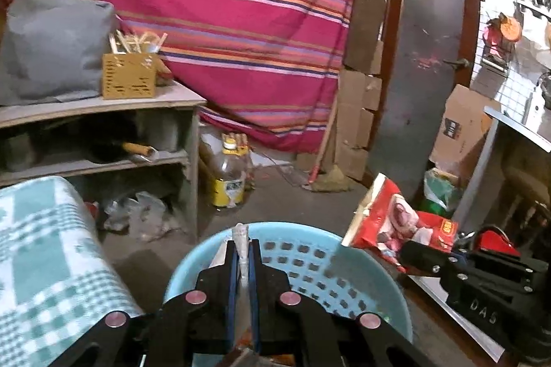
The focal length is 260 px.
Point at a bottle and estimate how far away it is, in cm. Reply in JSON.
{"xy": [229, 167], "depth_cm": 109.9}
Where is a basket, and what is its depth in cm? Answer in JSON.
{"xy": [347, 281], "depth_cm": 30.6}
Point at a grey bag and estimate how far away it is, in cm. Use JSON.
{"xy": [53, 45], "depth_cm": 49.8}
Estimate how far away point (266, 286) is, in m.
0.084
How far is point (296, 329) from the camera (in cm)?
6.5
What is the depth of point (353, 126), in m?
1.527
